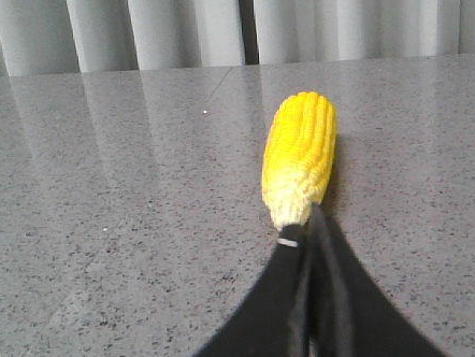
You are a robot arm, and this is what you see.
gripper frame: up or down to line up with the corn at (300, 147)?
down
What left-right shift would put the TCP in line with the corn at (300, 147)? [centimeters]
left: 0.6
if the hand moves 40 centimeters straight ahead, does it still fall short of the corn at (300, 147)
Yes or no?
no
